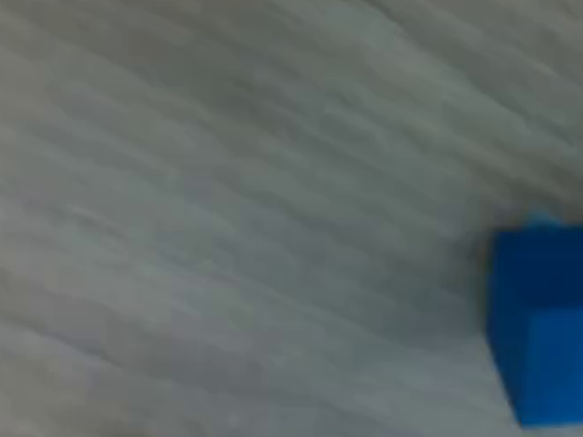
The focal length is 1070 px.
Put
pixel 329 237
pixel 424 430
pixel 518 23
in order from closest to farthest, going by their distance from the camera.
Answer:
pixel 518 23 → pixel 329 237 → pixel 424 430

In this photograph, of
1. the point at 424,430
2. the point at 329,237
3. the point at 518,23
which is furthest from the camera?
the point at 424,430

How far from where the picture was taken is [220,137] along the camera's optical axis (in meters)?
0.186

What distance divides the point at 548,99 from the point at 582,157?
14 mm

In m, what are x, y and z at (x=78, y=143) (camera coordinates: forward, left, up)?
(0.185, 0.036, 0.013)

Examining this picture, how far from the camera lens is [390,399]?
8.62 inches

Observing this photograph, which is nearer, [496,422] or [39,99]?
[39,99]

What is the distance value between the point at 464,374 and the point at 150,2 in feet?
0.322

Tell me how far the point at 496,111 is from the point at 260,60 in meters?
0.042

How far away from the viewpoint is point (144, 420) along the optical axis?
0.716ft

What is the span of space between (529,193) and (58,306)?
3.51 inches

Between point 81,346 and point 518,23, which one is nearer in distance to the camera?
point 518,23

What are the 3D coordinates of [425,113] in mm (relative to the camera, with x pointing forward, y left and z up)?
(185, -23, 18)

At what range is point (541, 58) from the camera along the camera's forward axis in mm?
181

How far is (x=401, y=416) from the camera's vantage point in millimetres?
221

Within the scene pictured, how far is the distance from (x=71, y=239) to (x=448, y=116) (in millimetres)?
71

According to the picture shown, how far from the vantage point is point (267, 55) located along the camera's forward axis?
17.8cm

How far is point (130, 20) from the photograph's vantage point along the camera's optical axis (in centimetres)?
17.4

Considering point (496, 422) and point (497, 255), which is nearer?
point (497, 255)

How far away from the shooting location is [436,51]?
7.06 inches

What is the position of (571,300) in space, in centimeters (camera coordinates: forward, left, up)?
(18.0, -4.7, -1.4)

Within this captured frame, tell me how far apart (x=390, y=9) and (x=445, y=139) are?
0.027m

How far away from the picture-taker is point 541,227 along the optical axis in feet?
0.652
